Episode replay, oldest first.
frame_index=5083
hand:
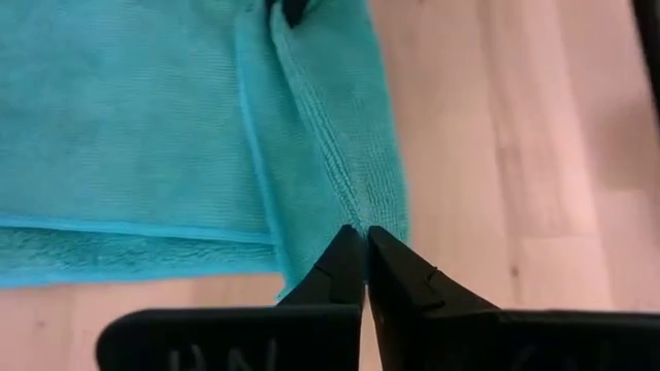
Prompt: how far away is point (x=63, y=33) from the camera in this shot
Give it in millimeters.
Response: ~152mm.

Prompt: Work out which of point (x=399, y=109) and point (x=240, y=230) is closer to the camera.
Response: Point (x=240, y=230).

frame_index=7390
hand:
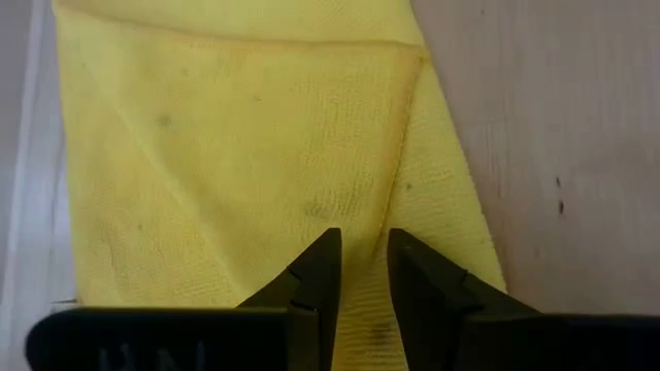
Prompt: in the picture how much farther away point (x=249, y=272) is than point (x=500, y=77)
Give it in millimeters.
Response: ~25mm.

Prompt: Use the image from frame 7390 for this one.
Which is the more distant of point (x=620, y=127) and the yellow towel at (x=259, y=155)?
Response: The yellow towel at (x=259, y=155).

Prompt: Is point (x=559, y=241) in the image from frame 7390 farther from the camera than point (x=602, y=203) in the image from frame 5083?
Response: Nope.

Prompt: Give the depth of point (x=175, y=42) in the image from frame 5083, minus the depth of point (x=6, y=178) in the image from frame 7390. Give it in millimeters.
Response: -57mm.

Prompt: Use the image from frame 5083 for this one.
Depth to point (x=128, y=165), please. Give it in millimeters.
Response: ~143mm.

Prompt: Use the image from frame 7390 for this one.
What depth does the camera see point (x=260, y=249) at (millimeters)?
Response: ~128mm.

